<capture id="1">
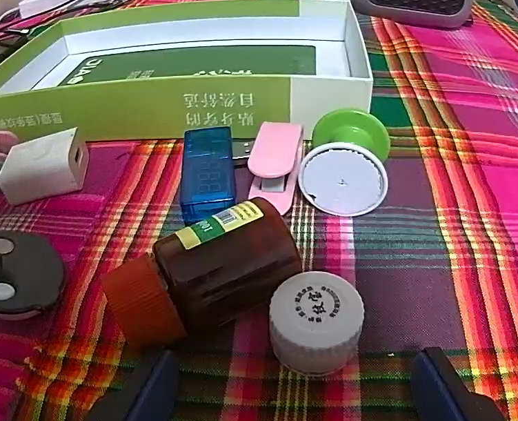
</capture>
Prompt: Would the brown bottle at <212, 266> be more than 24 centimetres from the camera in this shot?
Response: Nope

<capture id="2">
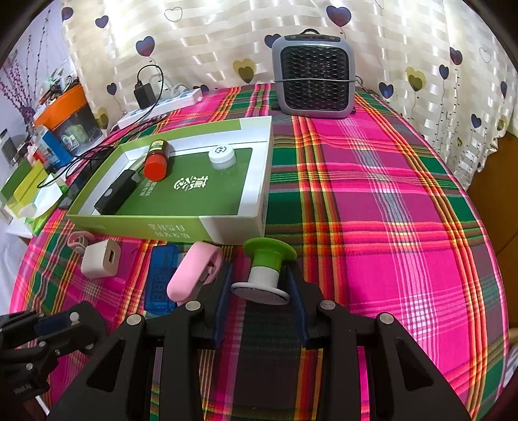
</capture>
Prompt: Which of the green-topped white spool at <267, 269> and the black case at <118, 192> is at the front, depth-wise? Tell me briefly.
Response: Should be the green-topped white spool.

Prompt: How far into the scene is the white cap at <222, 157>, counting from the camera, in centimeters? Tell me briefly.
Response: Around 19.1 centimetres.

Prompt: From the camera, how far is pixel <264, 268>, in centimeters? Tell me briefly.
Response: Close to 10.8 centimetres.

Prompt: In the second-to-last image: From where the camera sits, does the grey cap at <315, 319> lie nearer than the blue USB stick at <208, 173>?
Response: Yep

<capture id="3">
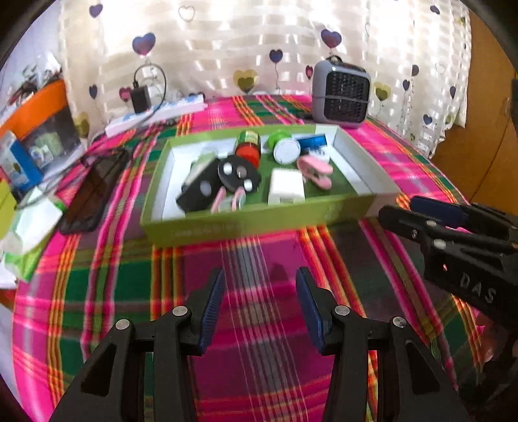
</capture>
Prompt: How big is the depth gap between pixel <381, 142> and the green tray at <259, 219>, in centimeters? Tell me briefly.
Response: Depth difference is 16.0 centimetres.

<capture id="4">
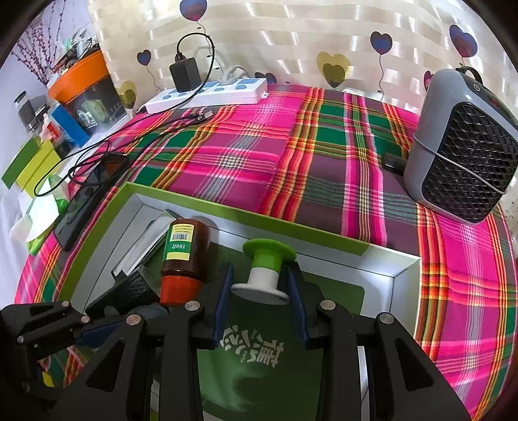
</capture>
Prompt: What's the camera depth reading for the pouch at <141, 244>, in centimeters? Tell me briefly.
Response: About 14.3 centimetres.

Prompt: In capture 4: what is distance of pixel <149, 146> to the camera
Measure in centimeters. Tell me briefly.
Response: Around 25.5 centimetres.

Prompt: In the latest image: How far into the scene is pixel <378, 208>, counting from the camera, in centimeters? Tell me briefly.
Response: 15.0 centimetres, roughly.

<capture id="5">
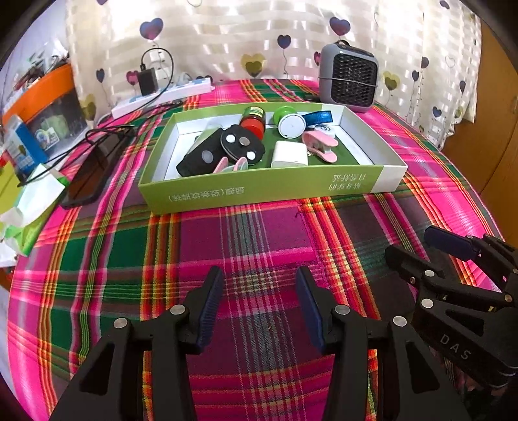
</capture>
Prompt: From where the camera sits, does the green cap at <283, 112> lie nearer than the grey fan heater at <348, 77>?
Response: Yep

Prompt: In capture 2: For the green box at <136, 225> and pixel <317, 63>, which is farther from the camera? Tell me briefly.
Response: Pixel <317, 63> is the farther one.

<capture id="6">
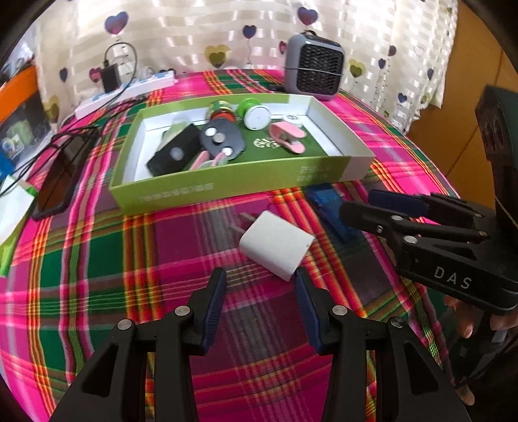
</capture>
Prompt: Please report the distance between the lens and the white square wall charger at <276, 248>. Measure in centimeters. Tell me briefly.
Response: Around 12.1 centimetres.

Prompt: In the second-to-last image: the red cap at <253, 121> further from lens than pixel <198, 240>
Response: Yep

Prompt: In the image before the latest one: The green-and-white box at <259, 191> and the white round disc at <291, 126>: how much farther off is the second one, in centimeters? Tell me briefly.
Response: About 6.2 centimetres further away.

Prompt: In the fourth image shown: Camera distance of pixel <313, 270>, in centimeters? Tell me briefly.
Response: 12.6 centimetres from the camera.

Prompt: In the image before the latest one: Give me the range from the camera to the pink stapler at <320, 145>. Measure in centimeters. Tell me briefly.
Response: Looks like 19.1 centimetres.

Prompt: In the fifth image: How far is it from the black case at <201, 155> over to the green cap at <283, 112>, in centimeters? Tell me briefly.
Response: roughly 12.4 centimetres

